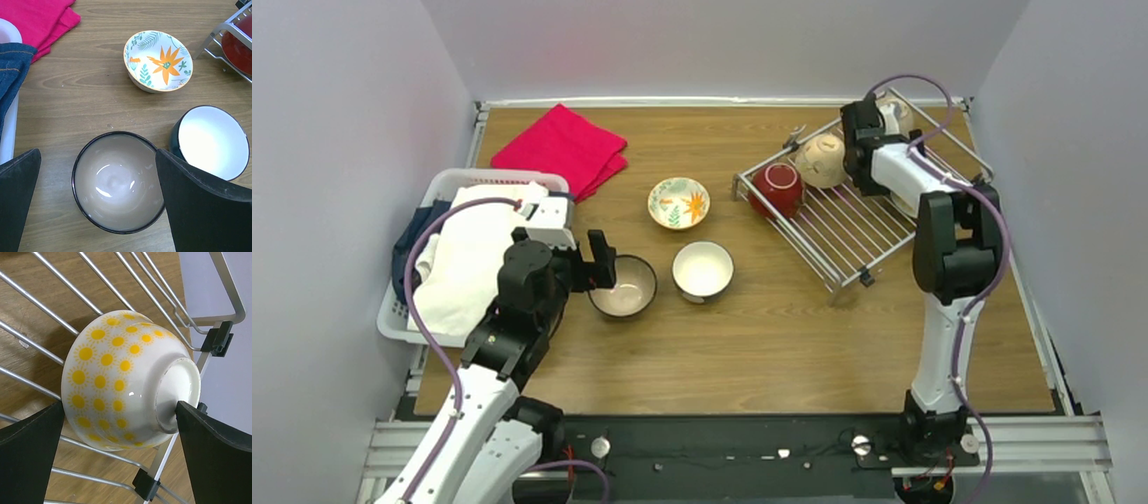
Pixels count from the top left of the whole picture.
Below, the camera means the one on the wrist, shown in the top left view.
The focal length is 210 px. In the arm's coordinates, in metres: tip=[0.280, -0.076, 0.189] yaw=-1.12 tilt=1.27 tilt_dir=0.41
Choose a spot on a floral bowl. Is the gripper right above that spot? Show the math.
Floral bowl: at (160, 60)
Where the gripper would land: (86, 182)
Offset right in the picture ≈ 0.128 m
Offset up in the picture ≈ 0.223 m
Picture right, in the arm's axes = (cos(yaw), sin(yaw)) = (cos(-1.12), sin(-1.12)) = (0.436, -0.900)
Picture up, in the arm's axes = (-sin(yaw), cos(yaw)) = (0.900, 0.436)
Move = offset right × picture right + offset up × picture up = 0.128 × (0.436, -0.900) + 0.223 × (0.900, 0.436) = (0.257, -0.018) m
Target = tip + move = (0.280, -0.076) + (0.257, -0.018) = (0.537, -0.094) m
Length of the move = √(0.257² + (-0.018)²) = 0.258 m
Lined up (within 0.02 m)? 0.258 ≥ 0.02, so no
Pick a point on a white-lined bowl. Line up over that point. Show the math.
White-lined bowl: at (212, 142)
Where the gripper would land: (86, 182)
Offset right in the picture ≈ 0.202 m
Offset up in the picture ≈ 0.068 m
Picture right, in the arm's axes = (cos(yaw), sin(yaw)) = (cos(-1.12), sin(-1.12)) = (0.436, -0.900)
Picture up, in the arm's axes = (-sin(yaw), cos(yaw)) = (0.900, 0.436)
Move = offset right × picture right + offset up × picture up = 0.202 × (0.436, -0.900) + 0.068 × (0.900, 0.436) = (0.149, -0.152) m
Target = tip + move = (0.280, -0.076) + (0.149, -0.152) = (0.429, -0.228) m
Length of the move = √(0.149² + (-0.152)²) = 0.213 m
Already lined up (within 0.02 m)? 0.213 ≥ 0.02, so no
